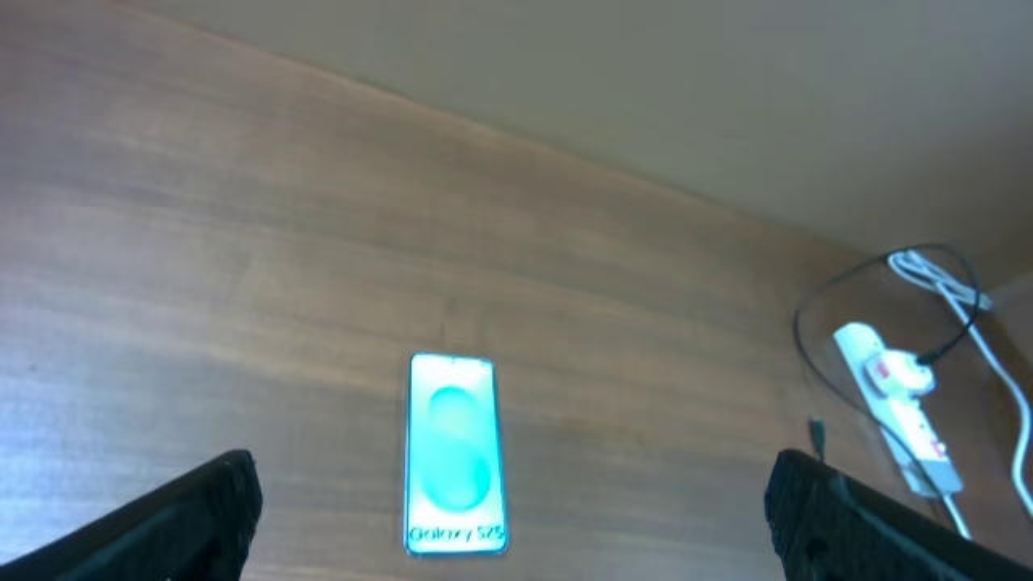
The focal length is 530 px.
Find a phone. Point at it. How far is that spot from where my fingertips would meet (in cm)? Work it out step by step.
Where the fingertips would meet: pixel (512, 476), depth ≈ 9.5 cm
Phone: pixel (454, 509), depth ≈ 35.2 cm
Forward = object depth - fingertip depth = 35.2 - 9.5 = 25.7 cm
Right of the fingertips ≈ -4.2 cm
Down from the fingertips ≈ 11.3 cm
Distance = √(forward² + right² + down²) = √(25.7² + (-4.2)² + 11.3²) = 28.4 cm
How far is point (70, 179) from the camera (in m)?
0.391
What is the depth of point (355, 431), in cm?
36.2
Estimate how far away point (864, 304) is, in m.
0.739
